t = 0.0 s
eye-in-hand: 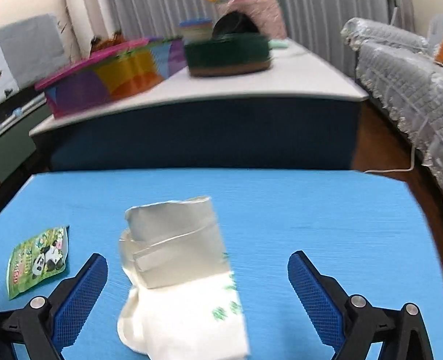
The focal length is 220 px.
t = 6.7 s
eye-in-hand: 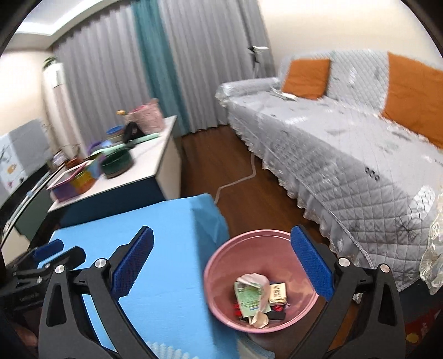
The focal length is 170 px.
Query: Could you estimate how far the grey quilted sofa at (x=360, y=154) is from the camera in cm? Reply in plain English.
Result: It's about 33.5 cm away.
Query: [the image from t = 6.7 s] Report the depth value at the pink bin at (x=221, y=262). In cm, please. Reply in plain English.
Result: The camera is 37.5 cm from the pink bin at (x=221, y=262).
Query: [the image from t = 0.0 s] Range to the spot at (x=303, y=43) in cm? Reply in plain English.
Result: 160.3 cm.
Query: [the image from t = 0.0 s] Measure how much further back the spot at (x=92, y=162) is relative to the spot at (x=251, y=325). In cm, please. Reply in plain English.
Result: Roughly 20.7 cm farther from the camera.
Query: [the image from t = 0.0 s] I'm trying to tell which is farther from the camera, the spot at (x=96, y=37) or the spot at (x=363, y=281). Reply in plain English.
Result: I'd go with the spot at (x=96, y=37).
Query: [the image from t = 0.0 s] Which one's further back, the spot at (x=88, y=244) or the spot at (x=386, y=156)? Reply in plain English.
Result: The more distant is the spot at (x=386, y=156).
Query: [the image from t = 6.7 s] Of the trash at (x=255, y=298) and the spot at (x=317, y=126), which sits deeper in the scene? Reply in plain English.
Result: The farther one is the spot at (x=317, y=126).
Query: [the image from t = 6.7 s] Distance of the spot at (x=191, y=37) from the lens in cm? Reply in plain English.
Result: Roughly 157.8 cm from the viewpoint.
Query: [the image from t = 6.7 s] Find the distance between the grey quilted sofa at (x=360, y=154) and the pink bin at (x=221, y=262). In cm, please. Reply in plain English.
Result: Around 45.2 cm.
